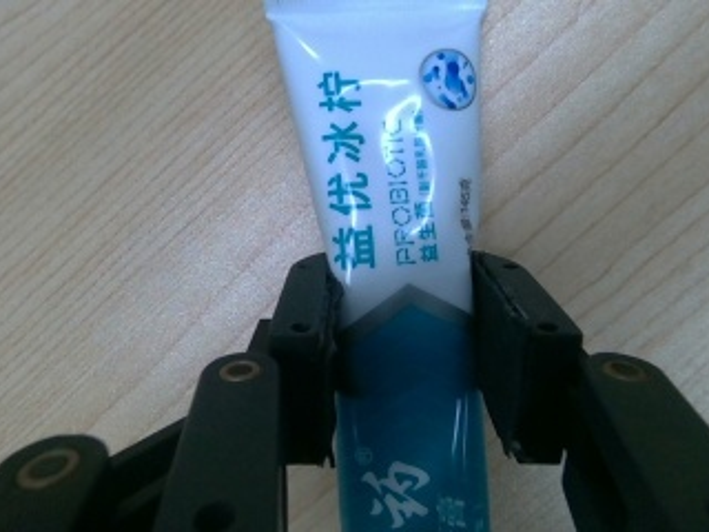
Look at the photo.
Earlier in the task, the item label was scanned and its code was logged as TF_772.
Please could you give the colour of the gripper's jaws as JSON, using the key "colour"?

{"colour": "black"}

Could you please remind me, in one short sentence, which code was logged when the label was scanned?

The logged code was TF_772.

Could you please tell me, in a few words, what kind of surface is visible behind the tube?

A light wood-grain surface

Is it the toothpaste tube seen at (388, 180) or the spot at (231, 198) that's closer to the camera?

the toothpaste tube seen at (388, 180)

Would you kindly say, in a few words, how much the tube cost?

Can't tell from the photo

